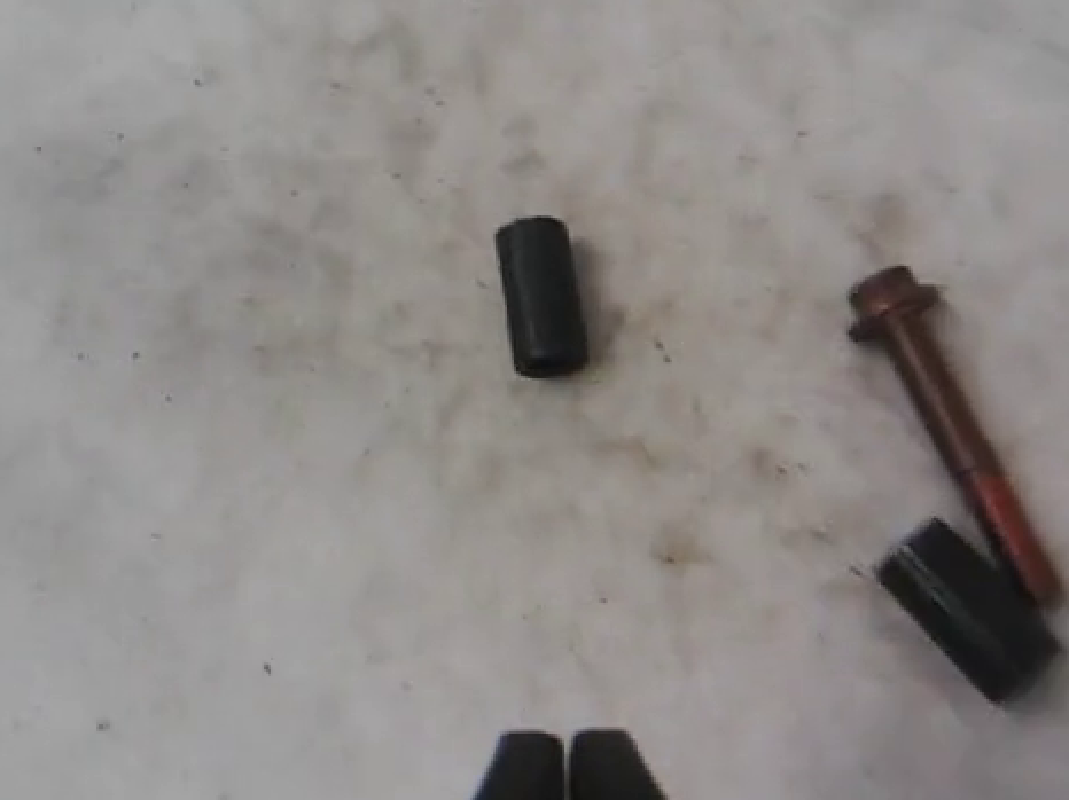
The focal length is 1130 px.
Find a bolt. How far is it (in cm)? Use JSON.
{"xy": [888, 303], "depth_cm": 23.6}
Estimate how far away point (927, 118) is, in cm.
25.9
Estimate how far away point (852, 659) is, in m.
0.241
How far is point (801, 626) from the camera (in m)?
0.245
